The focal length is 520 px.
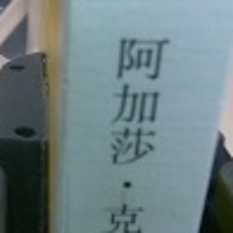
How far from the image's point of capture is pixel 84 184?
60 mm

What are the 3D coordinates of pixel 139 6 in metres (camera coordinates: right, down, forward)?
(0.002, -0.010, 0.048)

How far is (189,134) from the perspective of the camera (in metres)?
0.057

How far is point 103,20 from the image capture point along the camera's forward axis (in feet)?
0.157

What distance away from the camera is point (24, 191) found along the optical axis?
0.258ft

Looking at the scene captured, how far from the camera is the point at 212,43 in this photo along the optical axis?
51 mm

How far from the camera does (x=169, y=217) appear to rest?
64 millimetres

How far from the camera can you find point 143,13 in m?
0.048

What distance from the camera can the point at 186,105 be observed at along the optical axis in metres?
0.055

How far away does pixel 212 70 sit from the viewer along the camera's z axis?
2.08 inches
